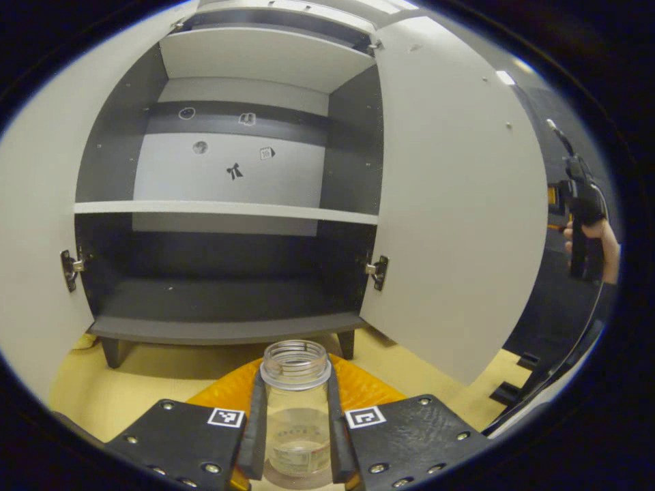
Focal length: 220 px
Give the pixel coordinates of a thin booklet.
Not visible.

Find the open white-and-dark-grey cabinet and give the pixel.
x=228, y=204

